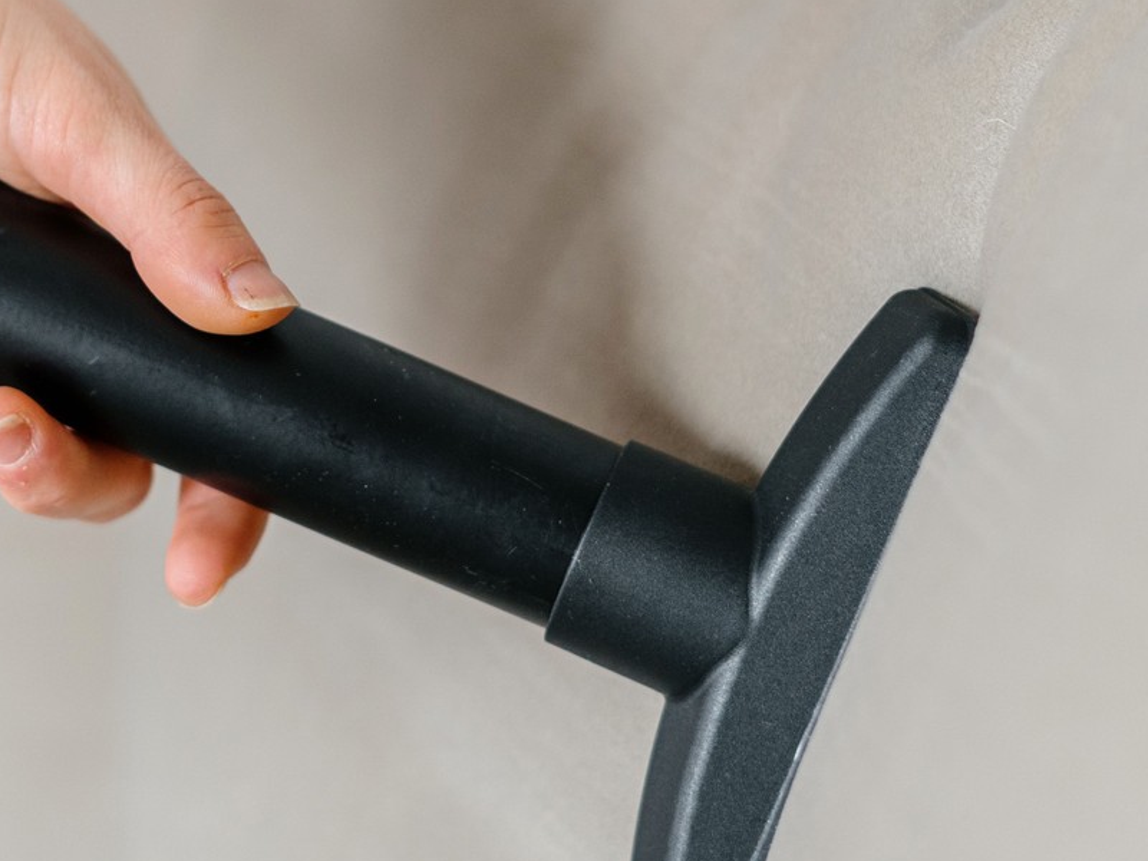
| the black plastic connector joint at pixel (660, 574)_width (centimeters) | 3.9 |
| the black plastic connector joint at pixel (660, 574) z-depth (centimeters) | 47.0 |
